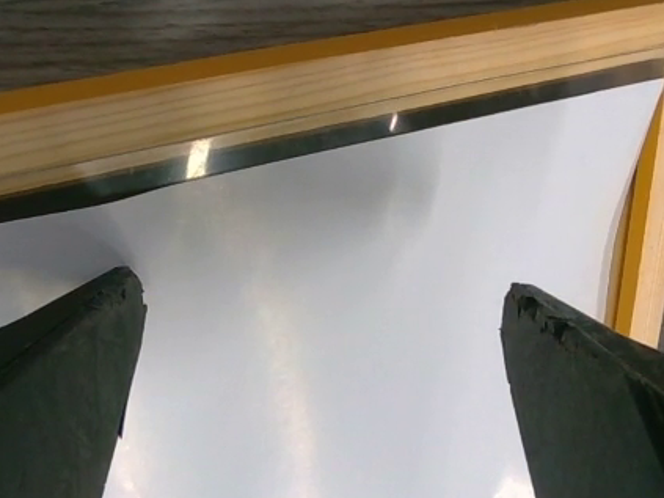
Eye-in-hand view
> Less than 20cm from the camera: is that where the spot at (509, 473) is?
no
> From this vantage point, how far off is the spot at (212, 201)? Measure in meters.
0.153m
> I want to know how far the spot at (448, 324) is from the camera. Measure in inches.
8.2in
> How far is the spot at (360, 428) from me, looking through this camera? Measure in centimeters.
21.1cm
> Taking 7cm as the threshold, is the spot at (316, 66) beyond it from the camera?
yes
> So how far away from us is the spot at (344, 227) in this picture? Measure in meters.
0.176m
